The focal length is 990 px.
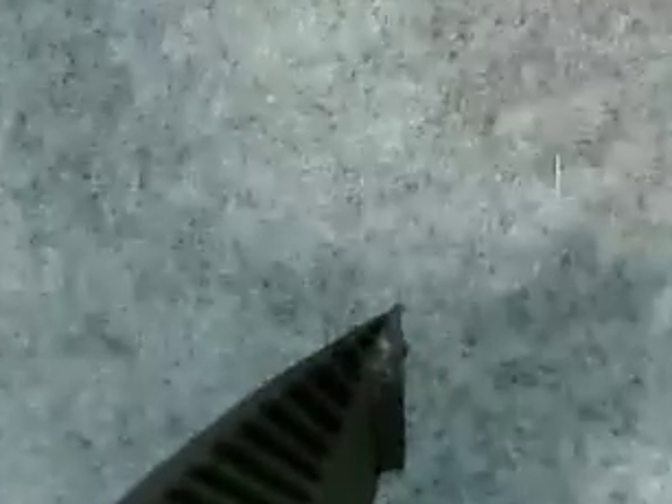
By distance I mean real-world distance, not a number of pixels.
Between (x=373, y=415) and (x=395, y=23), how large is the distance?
62mm

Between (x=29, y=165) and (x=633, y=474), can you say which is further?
(x=29, y=165)

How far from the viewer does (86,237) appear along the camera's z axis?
0.167 m

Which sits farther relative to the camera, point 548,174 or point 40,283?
point 40,283

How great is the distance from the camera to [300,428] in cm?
11.2

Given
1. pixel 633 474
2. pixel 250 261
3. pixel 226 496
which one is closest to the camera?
pixel 226 496

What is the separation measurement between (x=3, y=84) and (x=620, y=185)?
0.346 ft

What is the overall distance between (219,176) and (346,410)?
0.057 m

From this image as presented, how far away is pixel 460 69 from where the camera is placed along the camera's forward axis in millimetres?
145

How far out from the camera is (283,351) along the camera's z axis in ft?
0.502

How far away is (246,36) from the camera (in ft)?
0.520

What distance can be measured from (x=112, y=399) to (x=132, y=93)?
4.9cm

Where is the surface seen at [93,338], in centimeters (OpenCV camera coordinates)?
(-3.8, 1.4, 16.6)

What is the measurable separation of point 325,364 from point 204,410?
0.140ft

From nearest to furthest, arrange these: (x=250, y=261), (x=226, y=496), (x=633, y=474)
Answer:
1. (x=226, y=496)
2. (x=633, y=474)
3. (x=250, y=261)

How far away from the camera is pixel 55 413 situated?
0.167m

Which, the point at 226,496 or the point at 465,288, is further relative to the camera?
the point at 465,288

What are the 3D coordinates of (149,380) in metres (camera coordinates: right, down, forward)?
(-0.029, 0.020, 0.161)

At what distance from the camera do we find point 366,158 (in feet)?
0.491

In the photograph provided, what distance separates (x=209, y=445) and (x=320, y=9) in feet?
0.246

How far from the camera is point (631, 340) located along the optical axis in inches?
5.27

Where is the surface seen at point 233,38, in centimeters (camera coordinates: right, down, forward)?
(-1.6, -3.4, 15.9)

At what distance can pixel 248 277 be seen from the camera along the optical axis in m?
0.156
